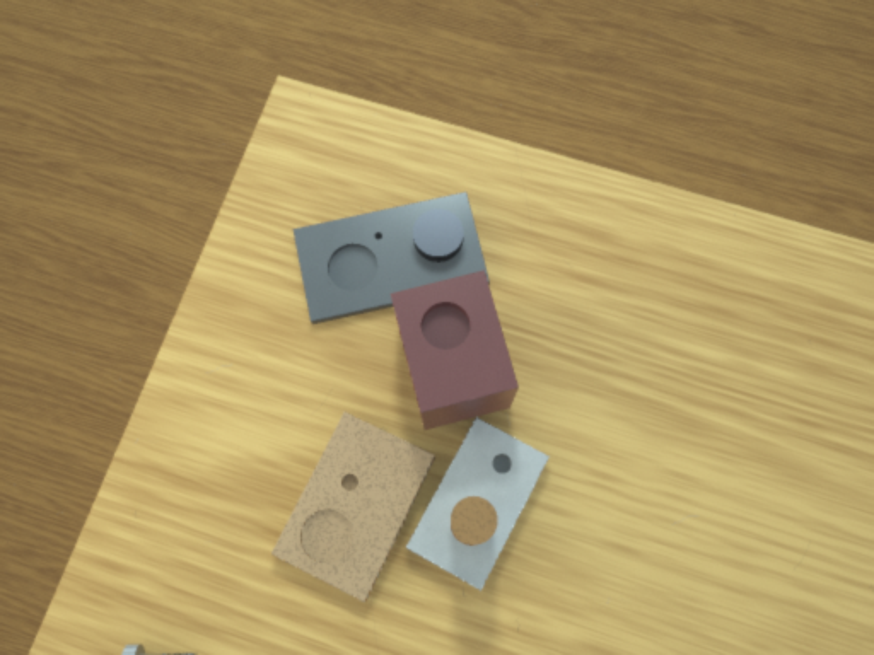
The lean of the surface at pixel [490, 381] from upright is 90°.
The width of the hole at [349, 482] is 11mm.
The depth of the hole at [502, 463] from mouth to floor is 13mm.
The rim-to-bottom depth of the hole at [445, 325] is 8mm.
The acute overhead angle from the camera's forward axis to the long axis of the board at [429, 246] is 80°.
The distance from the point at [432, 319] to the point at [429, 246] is 75mm.
